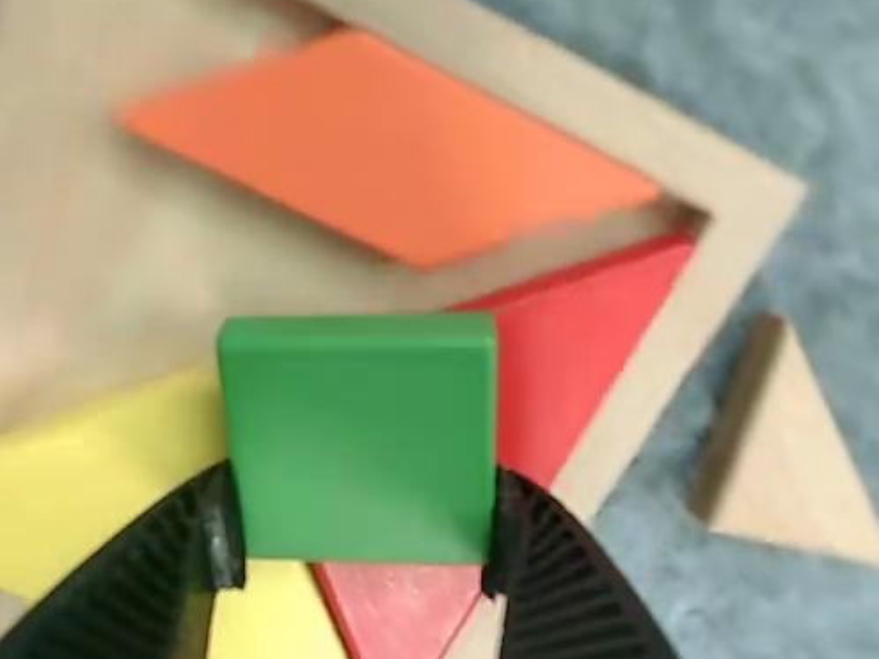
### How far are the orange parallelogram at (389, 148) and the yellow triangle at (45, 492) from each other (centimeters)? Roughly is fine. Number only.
7

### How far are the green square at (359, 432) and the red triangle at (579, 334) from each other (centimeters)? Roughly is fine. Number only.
4

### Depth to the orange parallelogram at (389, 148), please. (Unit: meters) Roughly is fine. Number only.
0.11

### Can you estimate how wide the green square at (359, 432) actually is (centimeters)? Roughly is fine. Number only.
4

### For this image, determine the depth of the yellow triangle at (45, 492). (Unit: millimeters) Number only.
123

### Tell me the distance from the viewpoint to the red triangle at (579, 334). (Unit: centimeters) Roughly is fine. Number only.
12

